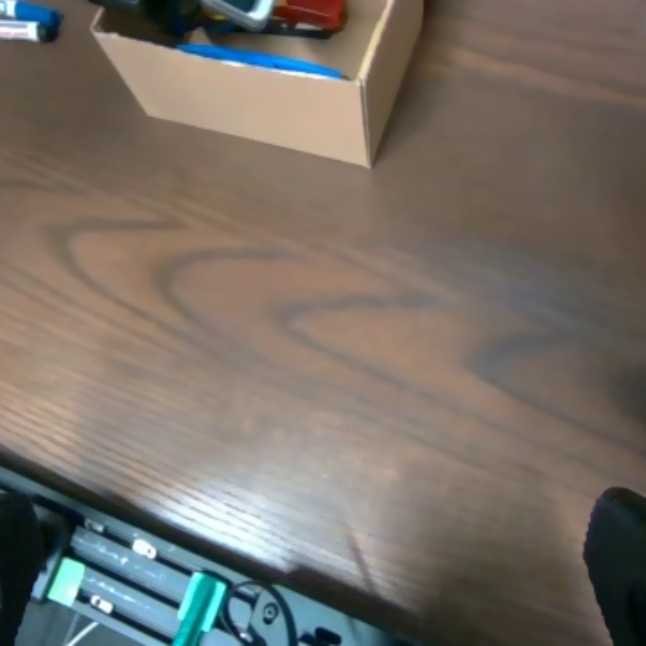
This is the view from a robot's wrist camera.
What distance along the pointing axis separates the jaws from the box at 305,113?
13.4 inches forward.
